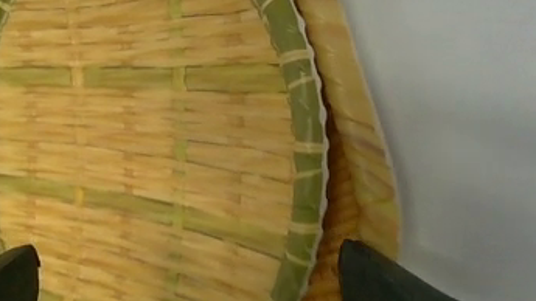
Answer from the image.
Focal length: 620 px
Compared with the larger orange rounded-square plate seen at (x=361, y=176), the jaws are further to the left in the image.
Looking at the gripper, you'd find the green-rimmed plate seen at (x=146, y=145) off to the left in this shot.
